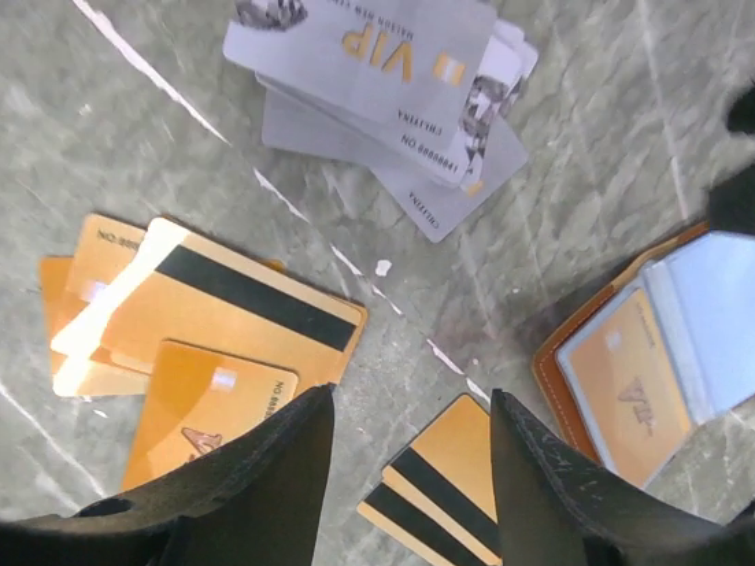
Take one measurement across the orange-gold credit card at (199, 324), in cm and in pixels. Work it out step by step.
Actual span ≈ 8.9 cm
Edge pixels: (110, 284), (327, 382)
Apparent span = √((327 - 110)² + (382 - 284)²) = 238 px
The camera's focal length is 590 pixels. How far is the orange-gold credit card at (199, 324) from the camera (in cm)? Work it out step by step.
Distance = focal length × actual span / apparent span = 590 × 8.9 / 238 = 22.1 cm
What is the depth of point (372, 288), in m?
0.246
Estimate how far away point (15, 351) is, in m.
0.217
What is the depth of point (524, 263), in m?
0.260
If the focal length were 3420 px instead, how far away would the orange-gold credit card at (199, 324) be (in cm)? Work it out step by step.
Distance = focal length × actual span / apparent span = 3420 × 8.9 / 238 = 127.9 cm
